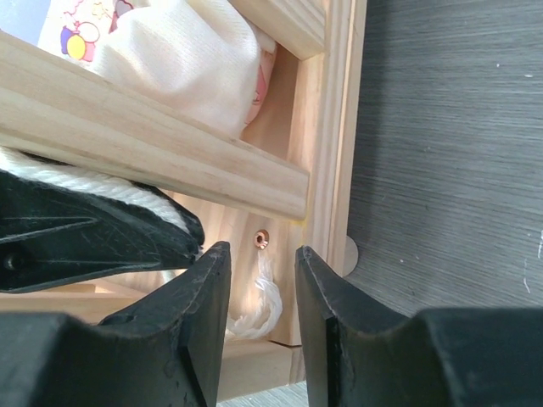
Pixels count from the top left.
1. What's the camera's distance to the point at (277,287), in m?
about 0.188 m
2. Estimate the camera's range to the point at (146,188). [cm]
about 13.1 cm
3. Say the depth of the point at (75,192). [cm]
about 12.0 cm
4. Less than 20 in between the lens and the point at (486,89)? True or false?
true
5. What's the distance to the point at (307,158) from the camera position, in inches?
about 7.6 in
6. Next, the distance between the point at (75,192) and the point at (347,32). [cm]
about 17.3 cm
